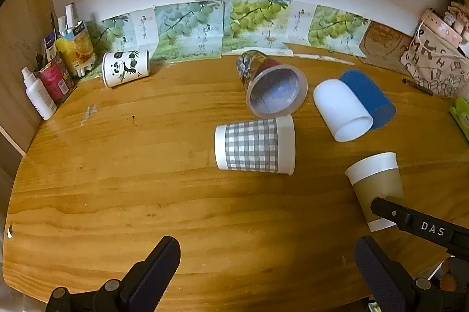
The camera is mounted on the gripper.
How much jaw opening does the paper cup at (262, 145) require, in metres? 0.055
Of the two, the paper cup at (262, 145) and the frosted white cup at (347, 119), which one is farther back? frosted white cup
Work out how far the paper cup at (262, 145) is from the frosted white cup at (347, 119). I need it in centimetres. 13.0
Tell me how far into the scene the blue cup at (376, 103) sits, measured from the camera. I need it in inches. 11.3
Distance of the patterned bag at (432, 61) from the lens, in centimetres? 38.9
